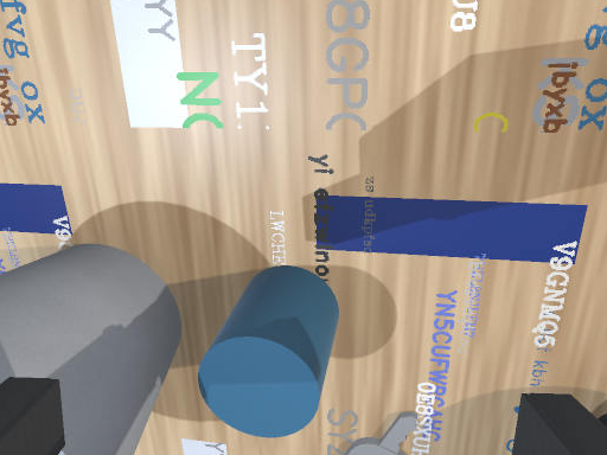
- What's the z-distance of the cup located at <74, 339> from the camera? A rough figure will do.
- 12cm
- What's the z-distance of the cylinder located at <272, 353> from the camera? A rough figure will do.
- 13cm
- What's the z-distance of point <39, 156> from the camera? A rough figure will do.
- 17cm
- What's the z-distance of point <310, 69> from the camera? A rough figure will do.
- 14cm
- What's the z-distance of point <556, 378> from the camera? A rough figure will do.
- 16cm
